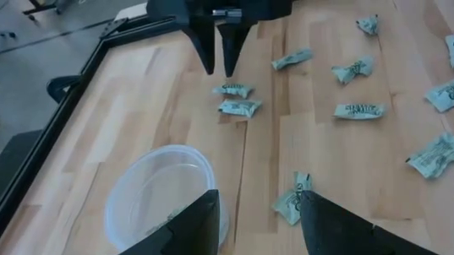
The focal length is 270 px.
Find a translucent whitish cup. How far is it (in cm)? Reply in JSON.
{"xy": [168, 178], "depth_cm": 28.2}
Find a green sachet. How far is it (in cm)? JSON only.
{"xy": [448, 149], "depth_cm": 26.2}
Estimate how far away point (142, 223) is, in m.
0.272
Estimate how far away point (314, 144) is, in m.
0.317
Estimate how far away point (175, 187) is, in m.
0.292
